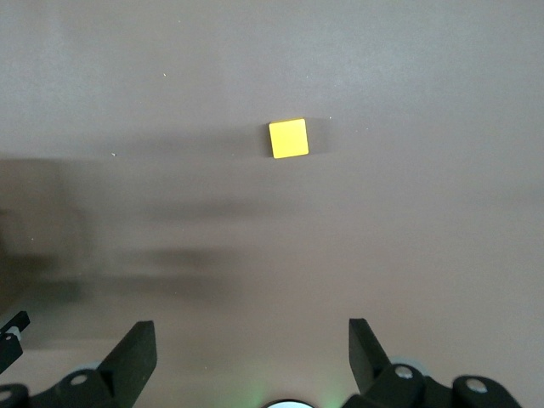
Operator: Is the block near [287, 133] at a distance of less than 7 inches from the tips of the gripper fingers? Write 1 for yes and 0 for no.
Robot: 0
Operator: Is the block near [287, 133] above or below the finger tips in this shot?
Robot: above
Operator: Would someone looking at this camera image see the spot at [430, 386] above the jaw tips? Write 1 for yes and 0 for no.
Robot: 0
